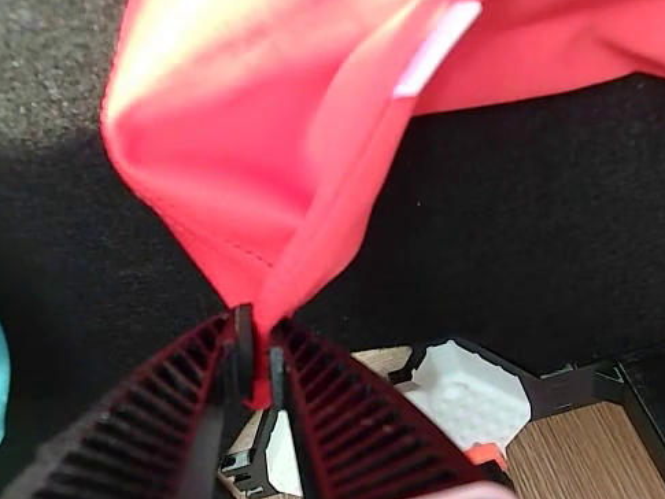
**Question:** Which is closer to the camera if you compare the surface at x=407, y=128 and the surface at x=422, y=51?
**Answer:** surface at x=422, y=51

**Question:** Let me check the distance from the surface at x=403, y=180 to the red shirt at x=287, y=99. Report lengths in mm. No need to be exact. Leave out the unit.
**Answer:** 46

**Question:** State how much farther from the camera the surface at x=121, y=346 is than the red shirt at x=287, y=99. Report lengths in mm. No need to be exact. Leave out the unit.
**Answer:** 67

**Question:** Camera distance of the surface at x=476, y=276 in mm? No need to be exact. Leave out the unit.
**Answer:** 201

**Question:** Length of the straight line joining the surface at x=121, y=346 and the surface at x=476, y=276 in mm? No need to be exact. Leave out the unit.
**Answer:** 118

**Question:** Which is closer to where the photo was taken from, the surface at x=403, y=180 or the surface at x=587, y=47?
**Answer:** surface at x=587, y=47

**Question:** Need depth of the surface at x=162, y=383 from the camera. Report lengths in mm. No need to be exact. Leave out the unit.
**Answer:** 105

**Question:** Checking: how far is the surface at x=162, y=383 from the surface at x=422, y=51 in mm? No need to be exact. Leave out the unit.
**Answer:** 80

